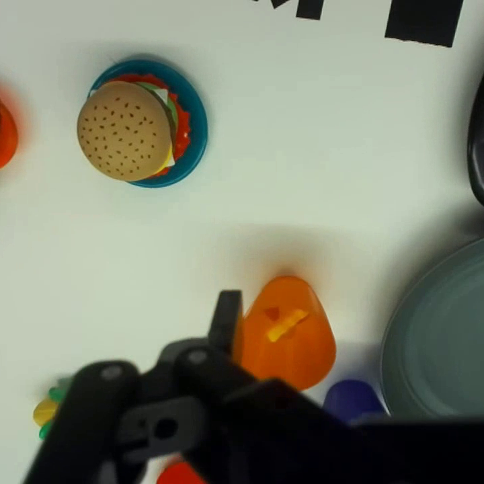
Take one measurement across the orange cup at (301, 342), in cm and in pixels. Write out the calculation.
True span ~ 7.8 cm
Opposite edges: (249, 308), (333, 363)
Span in the image = sqrt((333 - 249)**2 + (363 - 308)**2) = 100 px
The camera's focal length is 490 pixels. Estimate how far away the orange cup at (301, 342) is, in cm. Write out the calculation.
Depth = focal length * true span / span in the image = 490 * 7.8 / 100 = 38.2 cm
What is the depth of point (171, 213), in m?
0.420
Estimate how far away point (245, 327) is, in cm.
38.4
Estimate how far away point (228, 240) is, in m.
0.427
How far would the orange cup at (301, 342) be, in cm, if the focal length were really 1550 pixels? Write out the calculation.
Depth = focal length * true span / span in the image = 1550 * 7.8 / 100 = 120.9 cm
